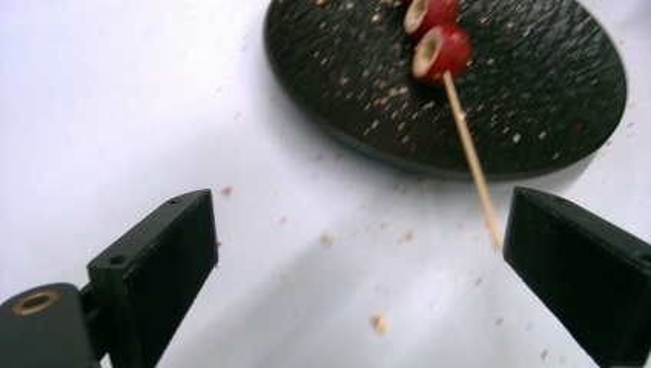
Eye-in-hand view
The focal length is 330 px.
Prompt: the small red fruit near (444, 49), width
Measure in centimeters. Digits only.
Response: 3.0

